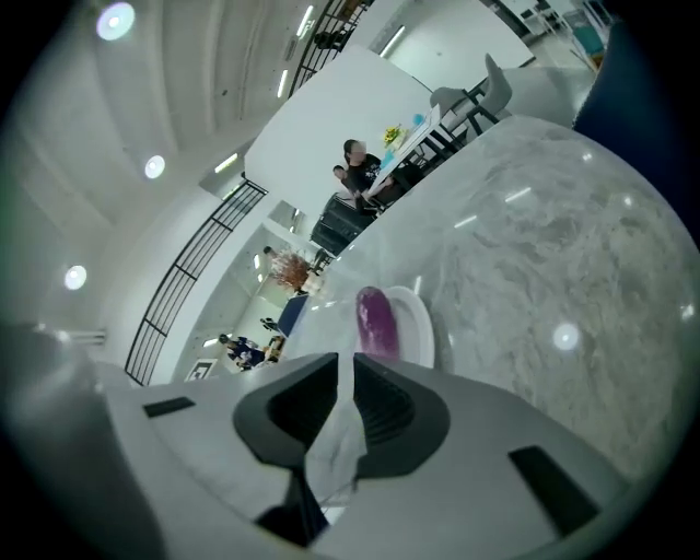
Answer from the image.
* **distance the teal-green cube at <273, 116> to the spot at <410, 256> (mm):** teal-green cube not visible
